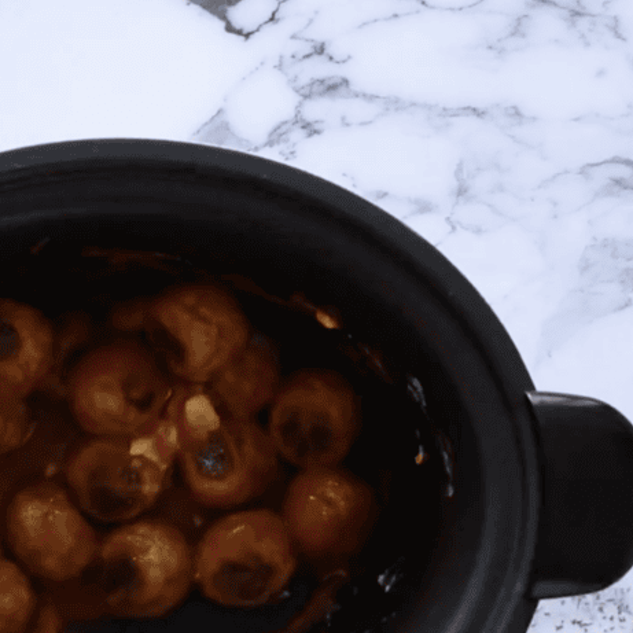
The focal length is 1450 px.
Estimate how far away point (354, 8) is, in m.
0.642
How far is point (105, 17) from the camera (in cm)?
64.1
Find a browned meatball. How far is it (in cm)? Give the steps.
Position in the image: (117, 390)
Edge pixels: (76, 416), (157, 365)
Span in pixels = sqrt((157 - 76)^2 + (416 - 365)^2) = 96 px
True span ≈ 3.7 cm
Depth = focal length * true span / span in pixels = 1450 * 3.7 / 96 = 55.9 cm
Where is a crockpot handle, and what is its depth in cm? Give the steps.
Position in the image: (588, 495)
Edge pixels: (587, 592), (588, 398)
Span in pixels = sqrt((588 - 587)^2 + (592 - 398)^2) = 194 px
True span ≈ 6.5 cm
Depth = focal length * true span / span in pixels = 1450 * 6.5 / 194 = 48.6 cm
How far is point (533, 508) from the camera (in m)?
0.482
